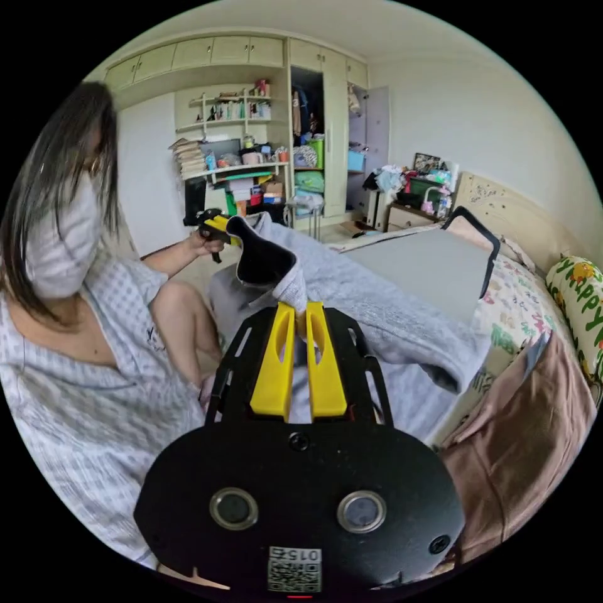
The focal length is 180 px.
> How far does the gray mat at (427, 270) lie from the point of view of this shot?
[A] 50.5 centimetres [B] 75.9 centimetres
A
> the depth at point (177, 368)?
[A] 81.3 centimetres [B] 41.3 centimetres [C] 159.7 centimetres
B
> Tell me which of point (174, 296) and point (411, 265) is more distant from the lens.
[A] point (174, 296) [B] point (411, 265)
B
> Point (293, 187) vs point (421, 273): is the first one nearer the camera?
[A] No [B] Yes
A
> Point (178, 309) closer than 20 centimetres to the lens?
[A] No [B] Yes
A
